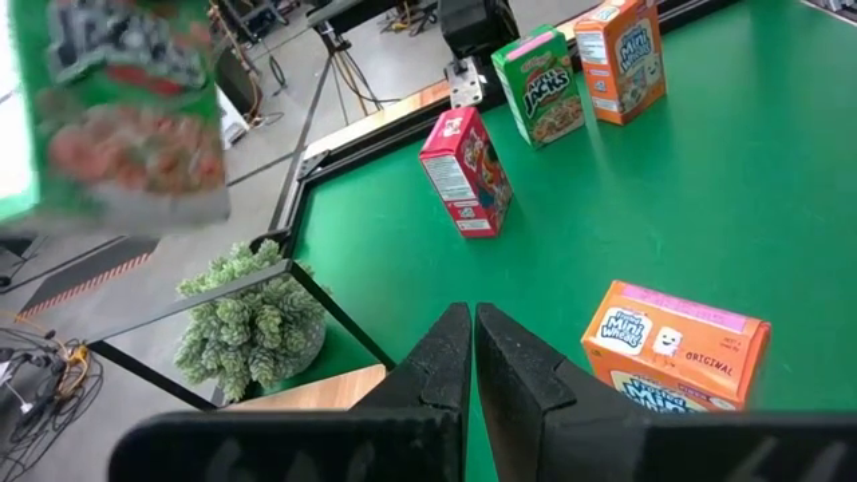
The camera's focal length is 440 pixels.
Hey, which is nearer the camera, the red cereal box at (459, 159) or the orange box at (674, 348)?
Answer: The orange box.
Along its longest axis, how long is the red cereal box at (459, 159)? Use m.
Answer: ~0.136 m.
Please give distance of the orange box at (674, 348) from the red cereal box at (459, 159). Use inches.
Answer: ~10.2 in.
